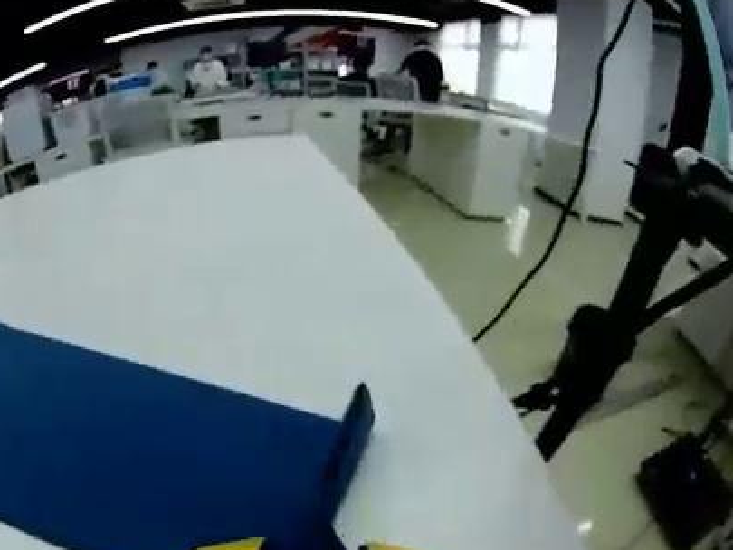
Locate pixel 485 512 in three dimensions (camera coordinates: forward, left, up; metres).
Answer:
(0.147, -0.060, -0.105)

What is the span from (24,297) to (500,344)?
1569mm

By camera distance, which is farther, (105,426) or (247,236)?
(247,236)

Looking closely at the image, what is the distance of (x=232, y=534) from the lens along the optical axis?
12.3cm

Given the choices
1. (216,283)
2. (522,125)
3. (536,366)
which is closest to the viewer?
(216,283)

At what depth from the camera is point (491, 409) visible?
0.203 meters

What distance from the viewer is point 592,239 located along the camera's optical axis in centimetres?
287.1

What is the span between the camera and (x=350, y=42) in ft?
14.532

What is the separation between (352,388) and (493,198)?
2761mm

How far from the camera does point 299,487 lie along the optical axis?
0.148 meters

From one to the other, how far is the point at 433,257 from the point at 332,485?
2016 mm

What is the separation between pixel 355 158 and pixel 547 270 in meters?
1.333

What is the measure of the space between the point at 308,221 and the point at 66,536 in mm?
353

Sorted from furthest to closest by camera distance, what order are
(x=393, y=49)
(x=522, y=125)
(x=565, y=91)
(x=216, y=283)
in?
(x=393, y=49) → (x=565, y=91) → (x=522, y=125) → (x=216, y=283)

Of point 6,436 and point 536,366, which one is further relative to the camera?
point 536,366

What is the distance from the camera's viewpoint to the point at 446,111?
237.6 cm

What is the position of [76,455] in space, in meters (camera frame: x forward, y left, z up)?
(0.140, 0.148, -0.086)

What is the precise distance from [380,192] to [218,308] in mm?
2876

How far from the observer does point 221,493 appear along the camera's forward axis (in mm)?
139

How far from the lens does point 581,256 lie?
2.495 meters

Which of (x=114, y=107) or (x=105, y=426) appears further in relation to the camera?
(x=114, y=107)

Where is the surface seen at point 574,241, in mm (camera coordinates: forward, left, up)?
(2735, -1643, 347)

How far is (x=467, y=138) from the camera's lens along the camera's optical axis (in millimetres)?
2579
